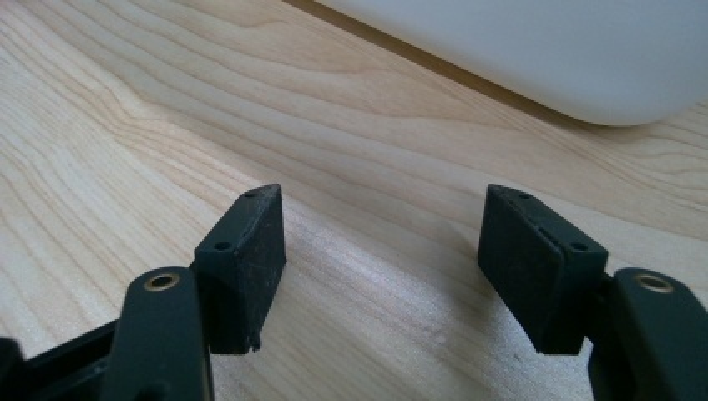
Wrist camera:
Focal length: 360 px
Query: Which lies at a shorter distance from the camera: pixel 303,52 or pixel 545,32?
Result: pixel 545,32
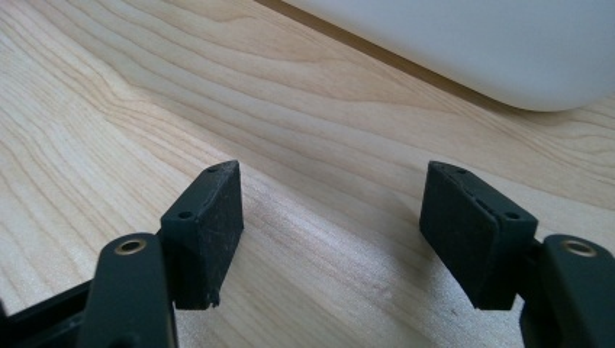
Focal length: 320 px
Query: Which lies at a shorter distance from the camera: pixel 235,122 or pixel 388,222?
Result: pixel 388,222
